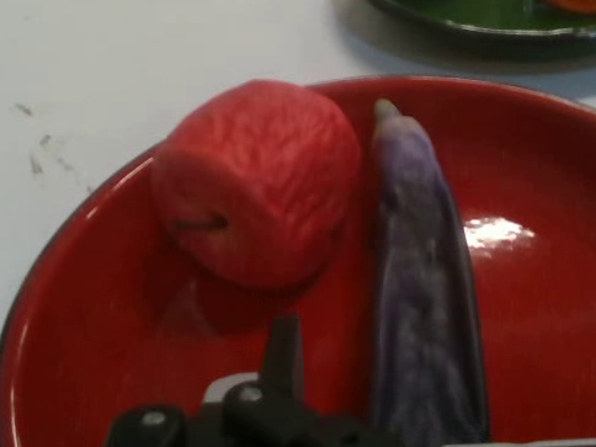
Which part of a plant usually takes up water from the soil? The roots
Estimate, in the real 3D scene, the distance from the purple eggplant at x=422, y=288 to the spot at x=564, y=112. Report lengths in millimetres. 111 millimeters
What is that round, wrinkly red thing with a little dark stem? It looks like a red apple, possibly an artificial one.
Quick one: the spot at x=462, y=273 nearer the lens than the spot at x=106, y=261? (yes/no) Yes
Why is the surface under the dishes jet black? The surface isn't black; it is a pale white or light grey.
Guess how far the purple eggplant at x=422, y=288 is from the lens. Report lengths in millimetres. 229 millimeters
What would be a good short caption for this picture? Apple and eggplant on a red plate
